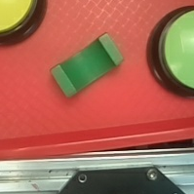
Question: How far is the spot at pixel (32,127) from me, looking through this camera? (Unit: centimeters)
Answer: 30.5 cm

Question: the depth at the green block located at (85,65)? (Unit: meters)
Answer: 0.294 m

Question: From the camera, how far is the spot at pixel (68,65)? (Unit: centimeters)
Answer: 28.9 cm

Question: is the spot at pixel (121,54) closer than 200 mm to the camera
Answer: no

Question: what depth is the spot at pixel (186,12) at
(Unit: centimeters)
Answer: 28.6 cm

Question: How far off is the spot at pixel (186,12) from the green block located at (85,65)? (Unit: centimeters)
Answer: 10.4 cm

